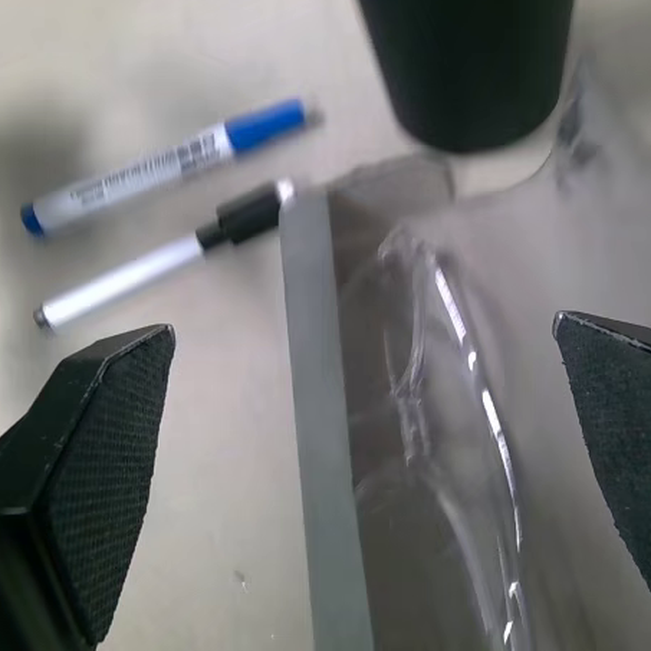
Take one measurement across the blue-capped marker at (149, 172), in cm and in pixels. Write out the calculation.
Real span ≈ 12.9 cm
Edge pixels: (24, 225), (306, 107)
Span in the image = √((306 − 24)² + (225 − 107)²) = 306 px
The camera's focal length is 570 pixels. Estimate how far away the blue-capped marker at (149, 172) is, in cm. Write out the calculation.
Depth = focal length × real span / span in the image = 570 × 12.9 / 306 = 24.0 cm
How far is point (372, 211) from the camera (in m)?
0.180
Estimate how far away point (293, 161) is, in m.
0.221
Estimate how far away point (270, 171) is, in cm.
22.2
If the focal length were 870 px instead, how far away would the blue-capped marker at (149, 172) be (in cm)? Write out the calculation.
Depth = focal length × real span / span in the image = 870 × 12.9 / 306 = 36.7 cm
